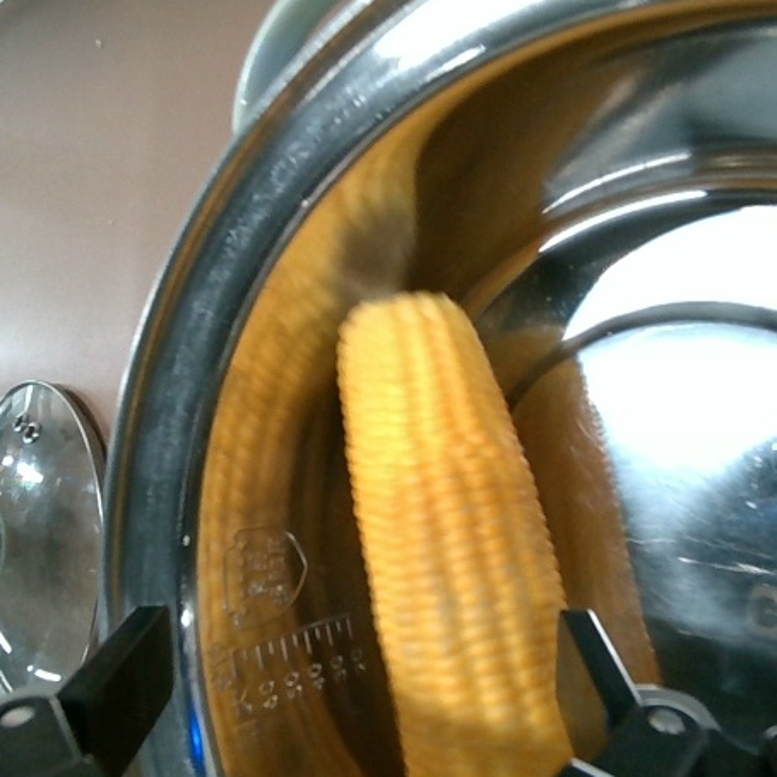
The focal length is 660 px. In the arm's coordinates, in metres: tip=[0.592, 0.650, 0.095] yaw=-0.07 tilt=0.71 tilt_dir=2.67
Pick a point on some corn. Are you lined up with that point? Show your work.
Corn: pixel (468, 596)
Where the gripper would land if it went straight down: (389, 620)
Offset right in the image ≈ 0.021 m
Offset up in the image ≈ 0.007 m
Image right, in the arm's axes = (cos(yaw), sin(yaw)) = (cos(-0.07), sin(-0.07)) = (0.998, -0.070)
Image up, in the arm's axes = (-sin(yaw), cos(yaw)) = (0.070, 0.998)
Move = offset right × image right + offset up × image up = 0.021 × (0.998, -0.070) + 0.007 × (0.070, 0.998) = (0.021, 0.006) m
Target = tip + move = (0.592, 0.650) + (0.021, 0.006) = (0.613, 0.656) m
Length of the move = √(0.021² + 0.006²) = 0.022 m
Lined up (within 0.02 m)? 0.022 ≥ 0.02, so no
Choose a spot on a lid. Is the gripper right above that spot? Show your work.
Lid: pixel (38, 462)
Where the gripper would land if it went straight down: (389, 620)
Offset right in the image ≈ -0.393 m
Offset up in the image ≈ 0.050 m
Image right, in the arm's axes = (cos(yaw), sin(yaw)) = (cos(-0.07), sin(-0.07)) = (0.998, -0.070)
Image up, in the arm's axes = (-sin(yaw), cos(yaw)) = (0.070, 0.998)
Move = offset right × image right + offset up × image up = -0.393 × (0.998, -0.070) + 0.050 × (0.070, 0.998) = (-0.389, 0.077) m
Target = tip + move = (0.592, 0.650) + (-0.389, 0.077) = (0.203, 0.727) m
Length of the move = √((-0.389)² + 0.077²) = 0.397 m
Lined up (within 0.02 m)? 0.397 ≥ 0.02, so no
